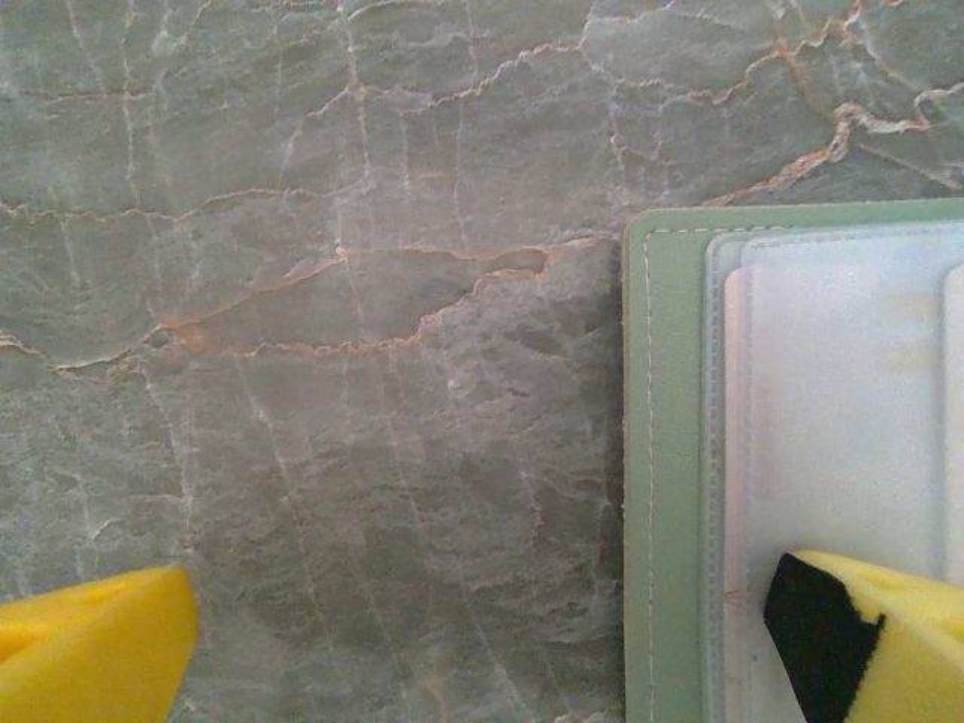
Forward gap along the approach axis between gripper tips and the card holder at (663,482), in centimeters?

about 0.9 cm

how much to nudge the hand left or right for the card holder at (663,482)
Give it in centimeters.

2.9 cm to the right

